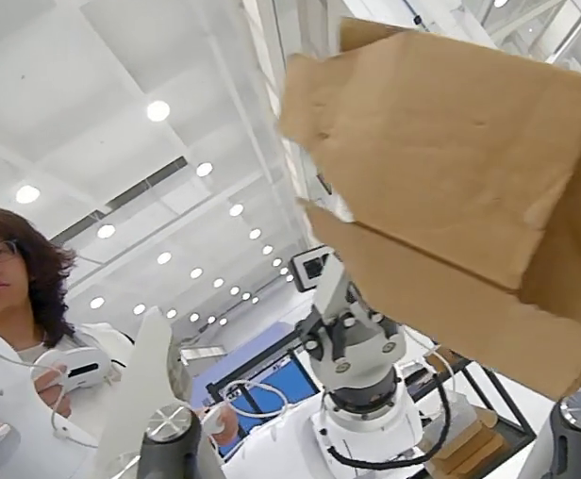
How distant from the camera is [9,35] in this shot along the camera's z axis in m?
3.498

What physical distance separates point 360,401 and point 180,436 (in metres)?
0.306

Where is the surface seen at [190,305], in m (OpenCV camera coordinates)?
(-1.433, 0.945, 6.686)

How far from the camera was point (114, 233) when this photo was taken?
5.637 meters

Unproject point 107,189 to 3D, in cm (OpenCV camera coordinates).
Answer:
(-187.6, -49.0, 519.5)

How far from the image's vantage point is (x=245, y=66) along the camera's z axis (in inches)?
193.07

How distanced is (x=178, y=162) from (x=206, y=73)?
1.142 m

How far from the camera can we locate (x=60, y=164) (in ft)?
15.183

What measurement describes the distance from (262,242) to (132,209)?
185.5 centimetres

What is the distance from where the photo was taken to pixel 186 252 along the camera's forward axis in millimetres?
6513

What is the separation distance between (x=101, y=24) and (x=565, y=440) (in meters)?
4.337

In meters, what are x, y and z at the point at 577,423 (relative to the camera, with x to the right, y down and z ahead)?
(0.052, 0.035, 0.074)

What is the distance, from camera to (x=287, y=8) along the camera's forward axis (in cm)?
439.4

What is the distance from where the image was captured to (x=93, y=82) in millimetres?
4158

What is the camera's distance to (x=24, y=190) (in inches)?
180.27

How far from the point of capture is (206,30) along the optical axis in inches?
170.58
